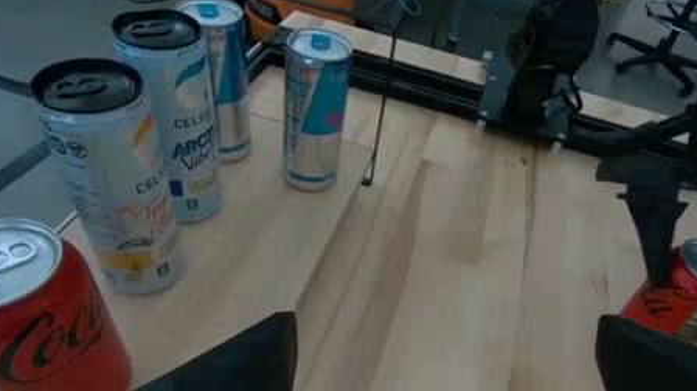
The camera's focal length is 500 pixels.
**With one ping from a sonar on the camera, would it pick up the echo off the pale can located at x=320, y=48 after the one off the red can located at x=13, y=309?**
yes

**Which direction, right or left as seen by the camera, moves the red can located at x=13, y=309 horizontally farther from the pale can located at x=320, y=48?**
left

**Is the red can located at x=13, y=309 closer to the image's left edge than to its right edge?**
yes

